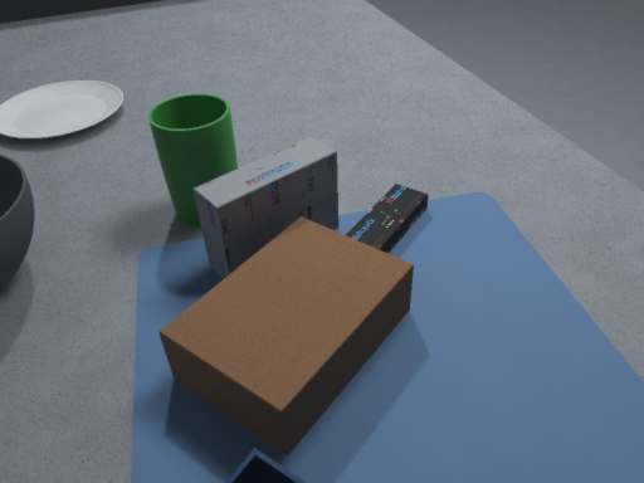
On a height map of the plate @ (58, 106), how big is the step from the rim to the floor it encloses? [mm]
11 mm

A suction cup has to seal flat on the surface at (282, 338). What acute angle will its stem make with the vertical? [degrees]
0°

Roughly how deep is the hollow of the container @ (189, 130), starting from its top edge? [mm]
118 mm

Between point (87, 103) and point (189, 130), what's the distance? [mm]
419 mm

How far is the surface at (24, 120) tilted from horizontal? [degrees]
0°

